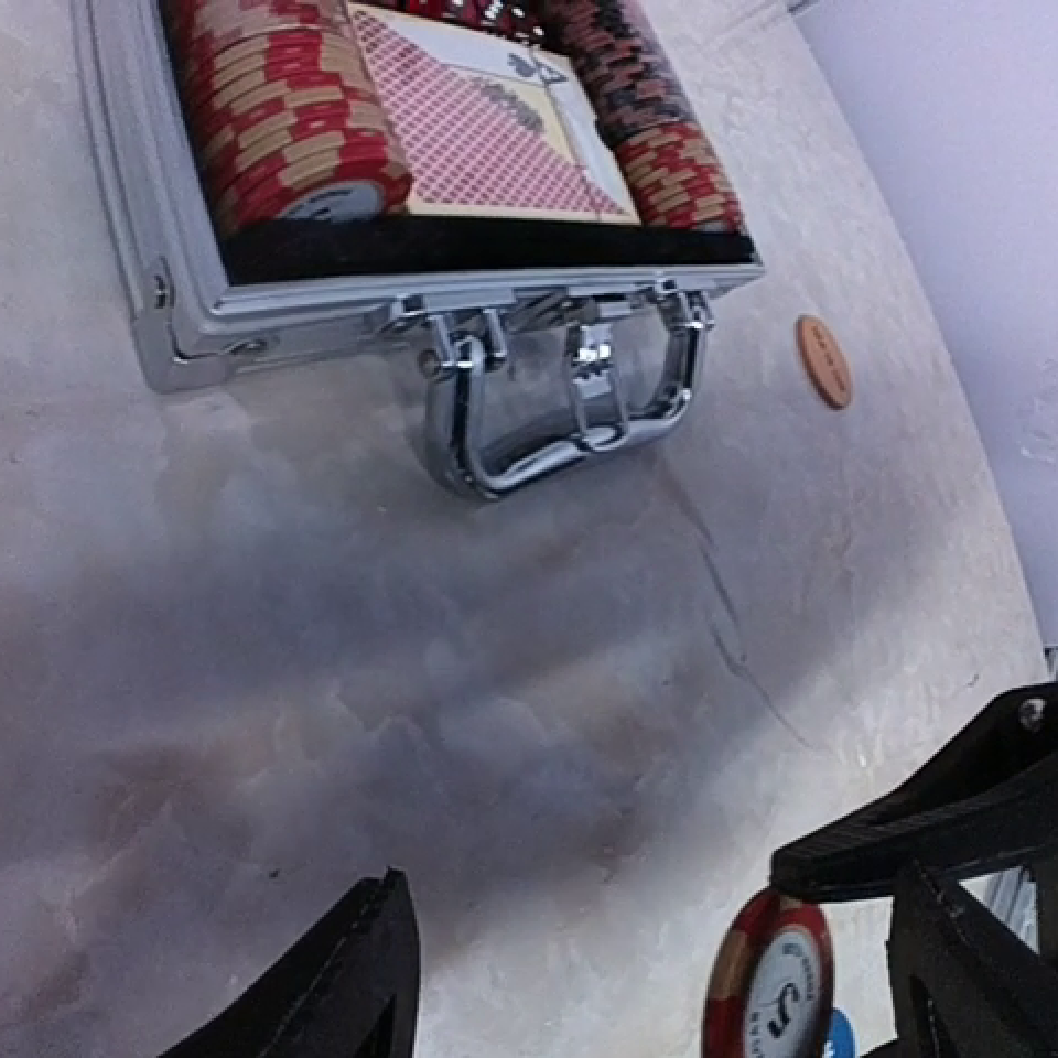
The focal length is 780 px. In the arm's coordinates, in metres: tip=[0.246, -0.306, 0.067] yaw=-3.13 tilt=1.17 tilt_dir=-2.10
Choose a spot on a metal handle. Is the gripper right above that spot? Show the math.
Metal handle: pixel (470, 463)
Spot straight below the gripper: (398, 899)
Error right in the image ≈ -0.001 m
Error up in the image ≈ 0.086 m
Image right, in the arm's axes = (cos(yaw), sin(yaw)) = (cos(-3.13), sin(-3.13)) = (-1.000, -0.012)
Image up, in the arm's axes = (-sin(yaw), cos(yaw)) = (0.012, -1.000)
Move = error right · image right + error up · image up = -0.001 · (-1.000, -0.012) + 0.086 · (0.012, -1.000) = (0.002, -0.086) m
Goal = tip + move = (0.246, -0.306) + (0.002, -0.086) = (0.248, -0.392) m
Length of the move = √(0.002² + (-0.086)²) = 0.086 m
Lined up (within 0.02 m)? 0.086 ≥ 0.02, so no
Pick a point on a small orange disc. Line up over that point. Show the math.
Small orange disc: pixel (823, 358)
Spot straight below the gripper: (398, 899)
Error right in the image ≈ 0.201 m
Error up in the image ≈ 0.239 m
Image right, in the arm's axes = (cos(yaw), sin(yaw)) = (cos(-3.13), sin(-3.13)) = (-1.000, -0.012)
Image up, in the arm's axes = (-sin(yaw), cos(yaw)) = (0.012, -1.000)
Move = error right · image right + error up · image up = 0.201 · (-1.000, -0.012) + 0.239 · (0.012, -1.000) = (-0.198, -0.241) m
Goal = tip + move = (0.246, -0.306) + (-0.198, -0.241) = (0.048, -0.547) m
Length of the move = √((-0.198)² + (-0.241)²) = 0.312 m
Lined up to begin with (within 0.02 m)? 0.312 ≥ 0.02, so no
